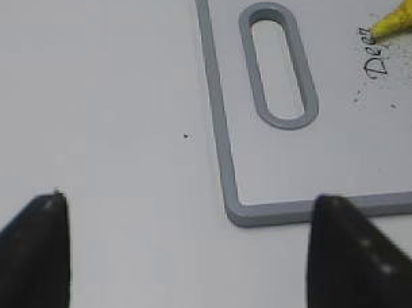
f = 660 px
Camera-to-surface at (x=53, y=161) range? 16 inches
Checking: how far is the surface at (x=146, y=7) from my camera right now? 19 inches
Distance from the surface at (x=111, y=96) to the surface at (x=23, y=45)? 3 inches
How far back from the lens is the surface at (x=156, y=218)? 15 inches
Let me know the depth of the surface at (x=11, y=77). 17 inches
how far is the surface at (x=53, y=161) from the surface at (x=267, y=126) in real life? 5 inches
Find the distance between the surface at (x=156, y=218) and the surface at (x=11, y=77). 6 inches
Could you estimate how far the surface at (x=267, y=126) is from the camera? 16 inches
